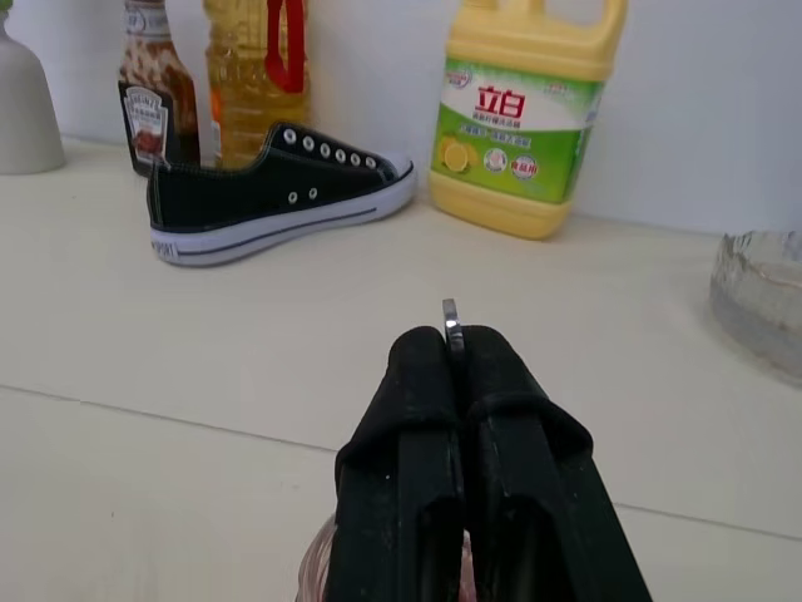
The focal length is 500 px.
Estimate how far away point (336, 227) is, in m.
0.445
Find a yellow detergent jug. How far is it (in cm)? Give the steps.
Pixel: (526, 113)
Edges: (443, 86), (593, 124)
Size in pixels = sqrt((593 - 443)^2 + (124 - 86)^2) = 155 px
Actual size: about 13.5 cm
Depth = focal length * actual size / size in pixels = 500 * 13.5 / 155 = 43.5 cm
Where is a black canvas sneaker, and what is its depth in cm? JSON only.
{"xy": [277, 188], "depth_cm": 38.7}
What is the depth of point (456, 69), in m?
0.429
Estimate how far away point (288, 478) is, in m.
0.218
